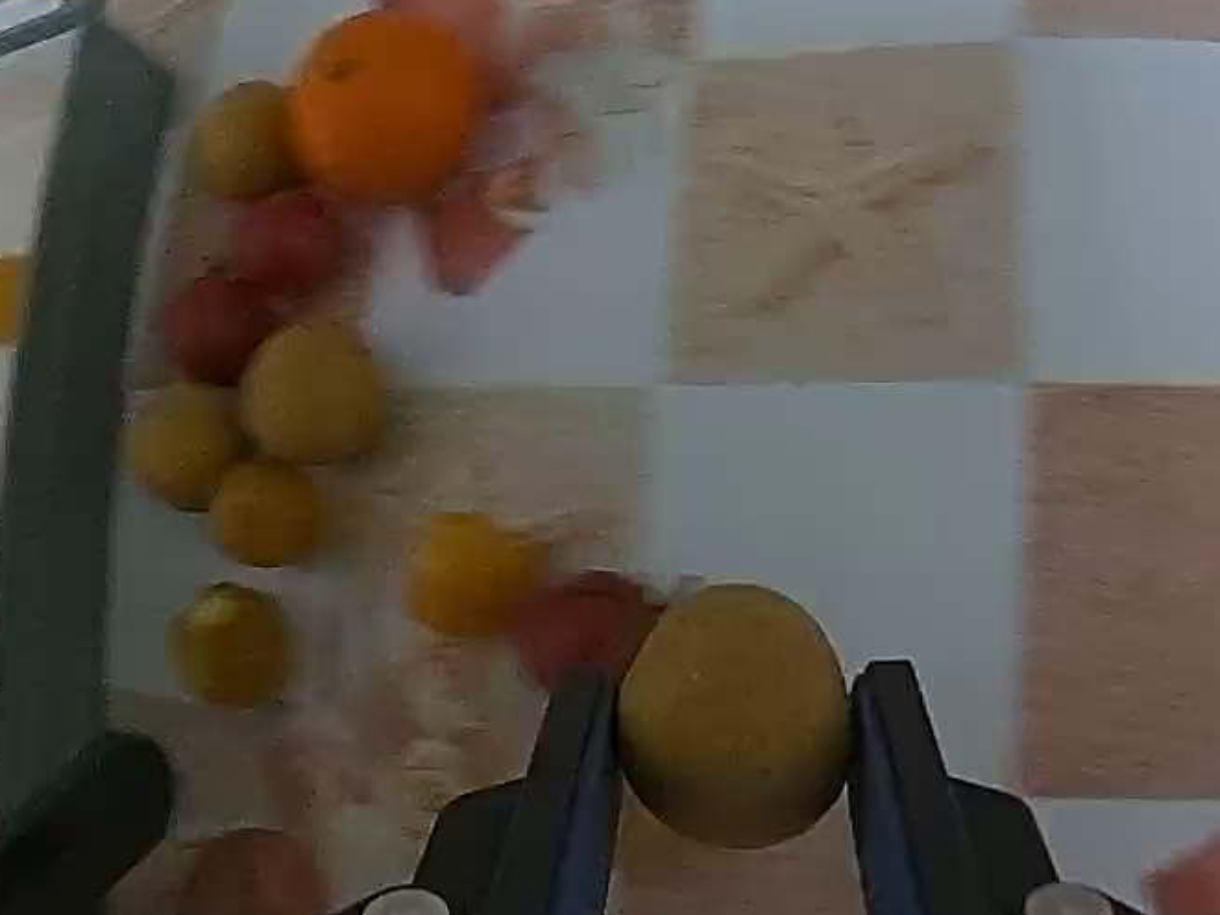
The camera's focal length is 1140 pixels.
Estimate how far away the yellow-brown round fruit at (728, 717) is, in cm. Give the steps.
Physical span ≈ 2.2 cm
Endpoints: (616, 717), (849, 717)
Apparent span = 849 − 616 = 233 px
Distance = focal length × physical span / apparent span = 1140 × 2.2 / 233 = 10.8 cm
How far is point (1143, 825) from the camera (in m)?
0.159
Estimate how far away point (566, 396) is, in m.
0.204
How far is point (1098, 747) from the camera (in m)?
0.164
